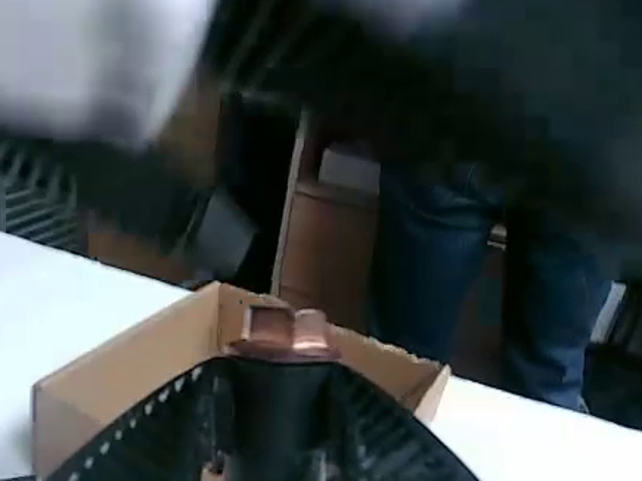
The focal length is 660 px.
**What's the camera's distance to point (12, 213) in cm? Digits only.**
109.8

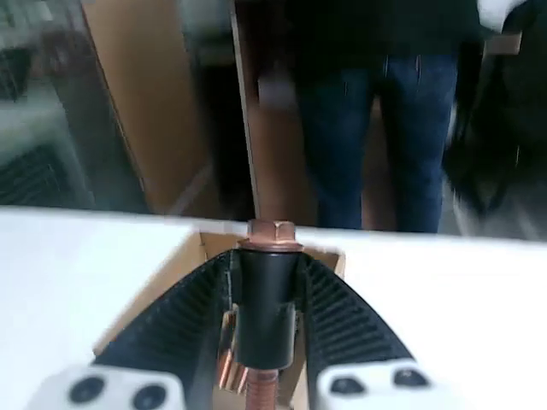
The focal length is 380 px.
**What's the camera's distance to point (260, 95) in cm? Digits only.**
98.9

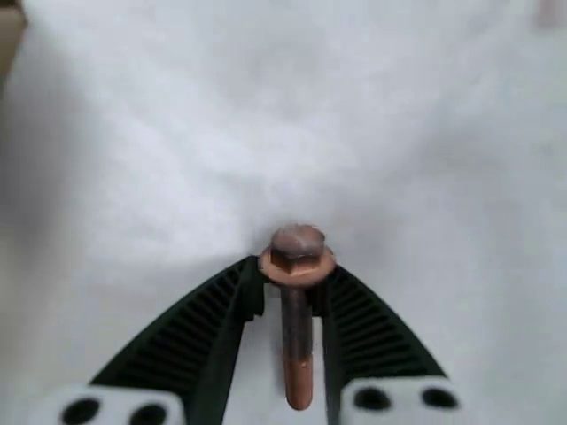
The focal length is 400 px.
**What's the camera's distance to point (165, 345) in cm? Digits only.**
9.2

